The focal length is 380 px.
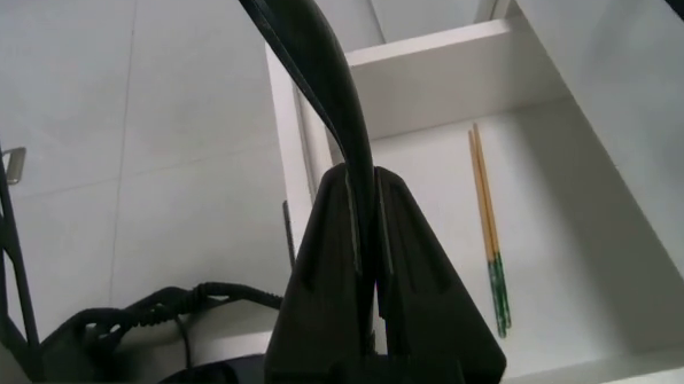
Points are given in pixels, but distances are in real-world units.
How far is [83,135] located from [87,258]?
37.7cm

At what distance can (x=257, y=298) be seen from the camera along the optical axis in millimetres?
587

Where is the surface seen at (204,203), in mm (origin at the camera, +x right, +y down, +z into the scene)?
(-332, 27, 904)

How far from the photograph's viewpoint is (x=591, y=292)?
1.228 feet

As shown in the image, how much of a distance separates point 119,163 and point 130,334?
1.987ft

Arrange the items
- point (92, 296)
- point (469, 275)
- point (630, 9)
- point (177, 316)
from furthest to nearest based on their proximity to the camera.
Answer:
1. point (92, 296)
2. point (177, 316)
3. point (469, 275)
4. point (630, 9)

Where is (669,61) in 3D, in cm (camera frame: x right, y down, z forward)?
(16.2, -6.5, 18.9)

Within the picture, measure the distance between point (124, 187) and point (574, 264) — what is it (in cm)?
98.7

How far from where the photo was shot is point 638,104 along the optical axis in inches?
8.33

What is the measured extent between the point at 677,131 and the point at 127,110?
118.8 cm

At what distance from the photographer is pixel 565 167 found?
0.43 m

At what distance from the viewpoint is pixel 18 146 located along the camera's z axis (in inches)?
41.94

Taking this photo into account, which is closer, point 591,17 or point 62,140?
point 591,17

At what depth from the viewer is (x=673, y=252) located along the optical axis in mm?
211

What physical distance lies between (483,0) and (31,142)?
4.105ft

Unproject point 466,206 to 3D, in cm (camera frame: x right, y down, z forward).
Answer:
(14.0, 1.6, 42.8)

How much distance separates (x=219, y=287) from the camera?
23.39 inches

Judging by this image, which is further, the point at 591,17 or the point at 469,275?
the point at 469,275

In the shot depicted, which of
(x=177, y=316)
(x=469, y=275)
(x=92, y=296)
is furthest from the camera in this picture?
(x=92, y=296)

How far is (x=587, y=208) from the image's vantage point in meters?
0.41

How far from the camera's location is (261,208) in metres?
0.87

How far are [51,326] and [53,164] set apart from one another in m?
0.45

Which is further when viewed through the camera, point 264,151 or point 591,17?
point 264,151
